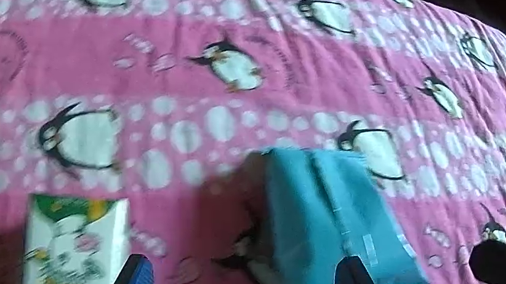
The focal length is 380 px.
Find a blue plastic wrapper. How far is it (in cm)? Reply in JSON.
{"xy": [332, 240], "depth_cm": 17.5}
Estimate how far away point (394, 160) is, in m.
0.257
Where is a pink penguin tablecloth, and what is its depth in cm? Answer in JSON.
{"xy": [188, 67], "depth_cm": 25.1}
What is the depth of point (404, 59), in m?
0.306
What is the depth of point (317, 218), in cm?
18.1
